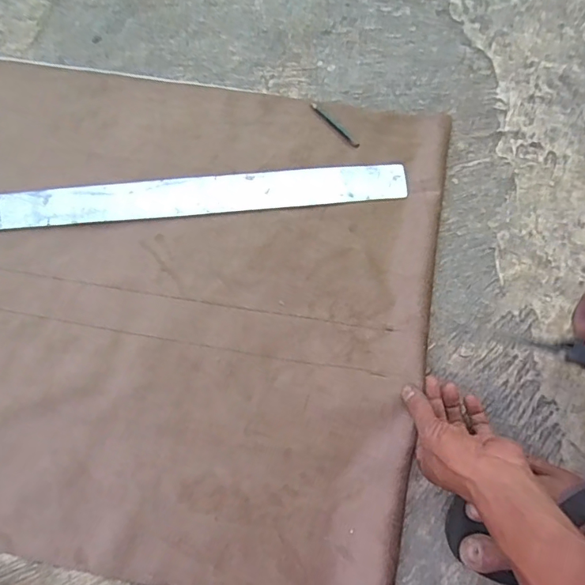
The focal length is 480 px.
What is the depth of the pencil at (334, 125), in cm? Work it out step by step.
Opposite edges: (311, 103), (358, 147)
Actual size across the line of sight ≈ 8.6 cm
Size in the image = √((358 − 311)² + (147 − 103)²) = 64 px
Distance = focal length × actual size / size in the image = 480 × 8.6 / 64 = 64.5 cm
